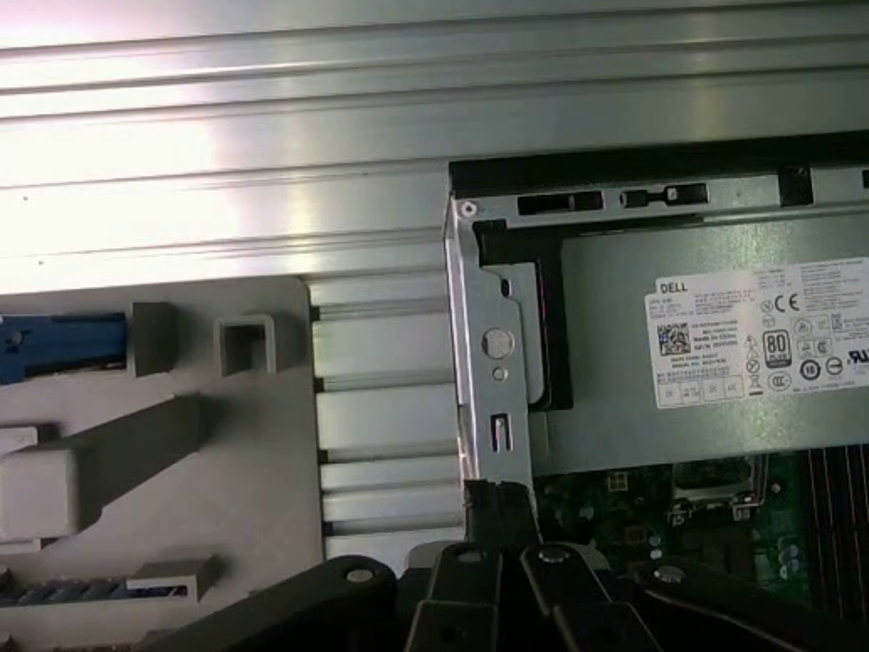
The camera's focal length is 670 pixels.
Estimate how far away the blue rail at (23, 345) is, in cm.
25.9
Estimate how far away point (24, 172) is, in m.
0.37
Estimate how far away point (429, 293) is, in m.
0.38
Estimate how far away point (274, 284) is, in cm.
37.0
